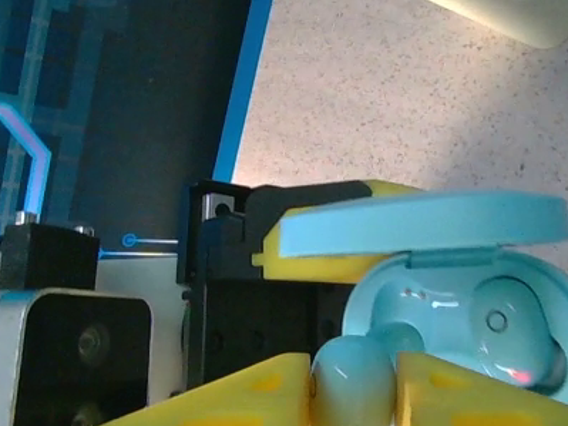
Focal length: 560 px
Depth to pixel <241, 220>, please. Round it.
=> 0.17 m
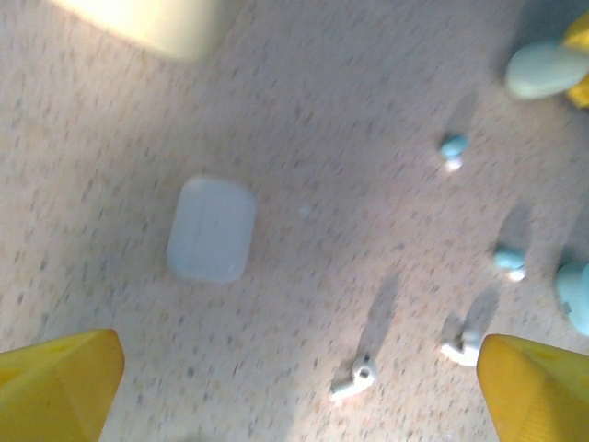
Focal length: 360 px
Depth to pixel <447, 203>, please. Round it.
=> 0.27 m
